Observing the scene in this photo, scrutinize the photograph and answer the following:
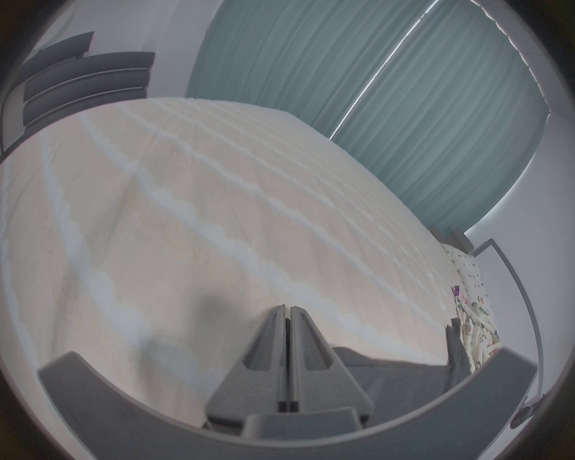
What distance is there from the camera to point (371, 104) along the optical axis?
2.918 feet

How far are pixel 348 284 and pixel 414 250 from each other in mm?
371

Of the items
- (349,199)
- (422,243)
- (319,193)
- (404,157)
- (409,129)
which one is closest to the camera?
(319,193)

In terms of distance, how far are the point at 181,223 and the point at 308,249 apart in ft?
0.382

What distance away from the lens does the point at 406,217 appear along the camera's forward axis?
0.630 meters

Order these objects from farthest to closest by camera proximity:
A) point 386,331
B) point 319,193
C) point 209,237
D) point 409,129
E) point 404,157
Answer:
point 404,157 > point 409,129 > point 319,193 > point 386,331 > point 209,237

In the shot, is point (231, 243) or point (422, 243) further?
point (422, 243)

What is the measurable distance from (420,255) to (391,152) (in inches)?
42.10

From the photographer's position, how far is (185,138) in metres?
0.175

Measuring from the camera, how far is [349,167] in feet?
1.869

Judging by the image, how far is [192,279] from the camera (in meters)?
0.086

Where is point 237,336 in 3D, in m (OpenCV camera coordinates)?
(-0.029, 0.063, 0.079)

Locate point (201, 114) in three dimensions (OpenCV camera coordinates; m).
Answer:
(-0.181, -0.247, 0.256)

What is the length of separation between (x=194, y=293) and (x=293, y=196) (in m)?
0.164

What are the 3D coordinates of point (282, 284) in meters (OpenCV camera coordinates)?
(-0.003, 0.042, 0.117)

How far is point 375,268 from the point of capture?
19.8cm

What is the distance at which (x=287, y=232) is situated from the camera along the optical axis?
0.512 feet

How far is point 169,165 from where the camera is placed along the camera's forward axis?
0.133 m

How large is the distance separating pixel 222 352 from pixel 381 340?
0.491 feet

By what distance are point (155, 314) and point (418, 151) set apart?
159.7 cm

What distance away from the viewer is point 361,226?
26.0 cm

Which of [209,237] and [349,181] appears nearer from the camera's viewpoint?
[209,237]

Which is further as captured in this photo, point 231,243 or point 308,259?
point 308,259
